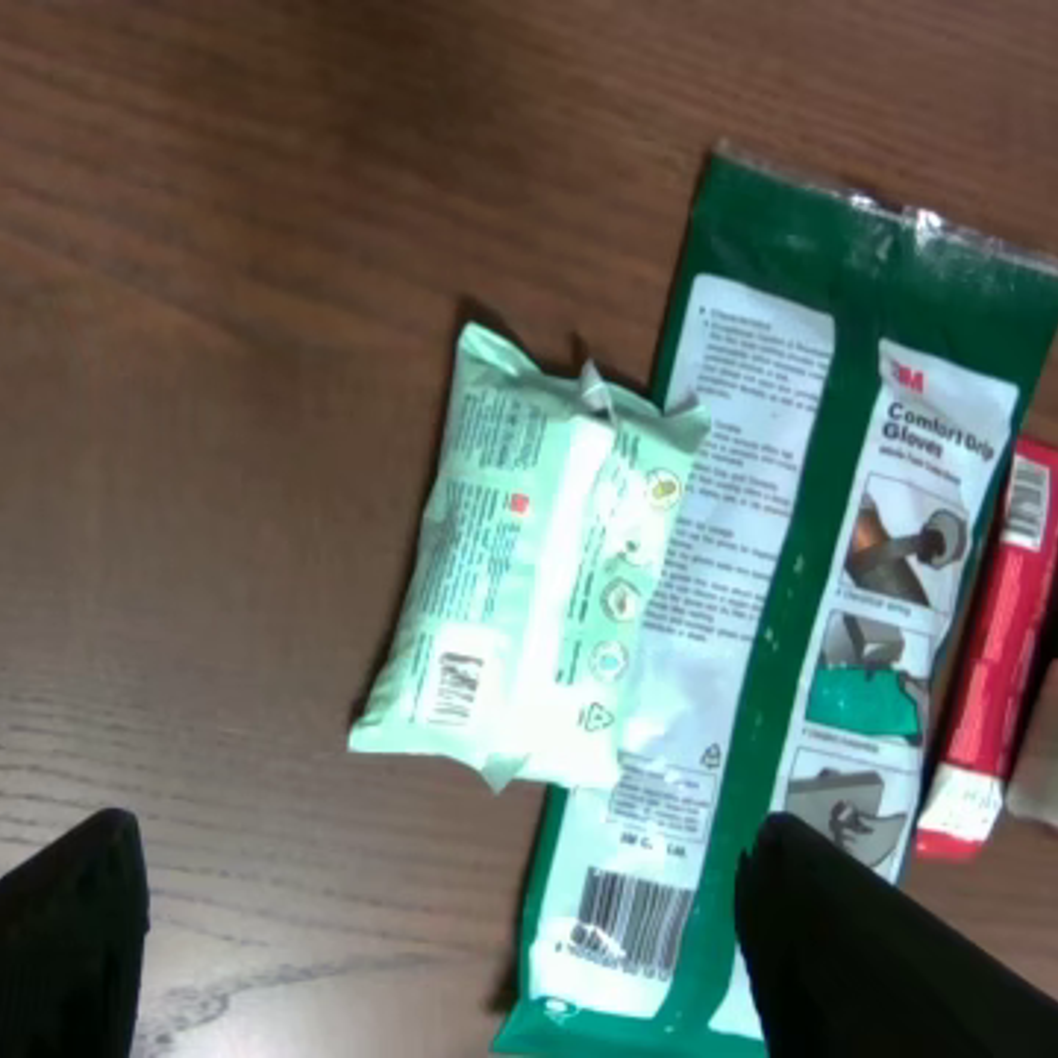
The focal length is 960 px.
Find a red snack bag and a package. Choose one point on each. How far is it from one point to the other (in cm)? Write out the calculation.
Red snack bag: at (962, 809), depth ≈ 34.1 cm
Package: at (556, 495), depth ≈ 27.8 cm
Offset across the image ≈ 19.0 cm
Depth offset = 34.1 - 27.8 = 6.3 cm
Distance = √(offset across the image² + depth offset²) = √(19.0² + 6.3²) = 20.0 cm
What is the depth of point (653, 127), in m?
0.315
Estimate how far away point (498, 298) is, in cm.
30.5
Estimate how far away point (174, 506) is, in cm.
28.4
